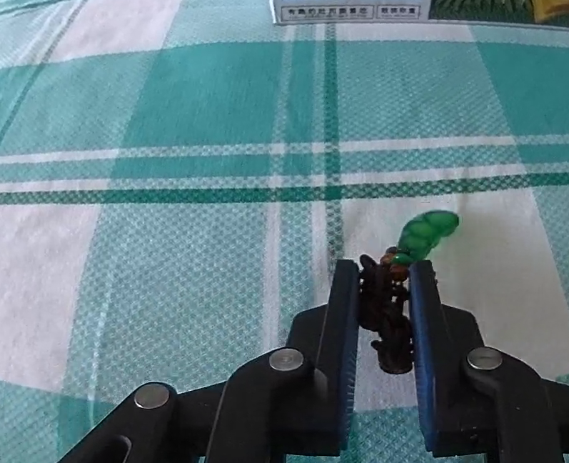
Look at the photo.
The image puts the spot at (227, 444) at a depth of sixty-one millimetres.
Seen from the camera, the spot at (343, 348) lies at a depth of eighty-three millimetres.
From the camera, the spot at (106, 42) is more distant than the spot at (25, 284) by seventy-six millimetres.
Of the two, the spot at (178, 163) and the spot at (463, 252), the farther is the spot at (178, 163).
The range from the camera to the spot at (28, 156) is one hundred eighty-three millimetres.
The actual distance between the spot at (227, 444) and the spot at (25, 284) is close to one hundred twenty-seven millimetres.
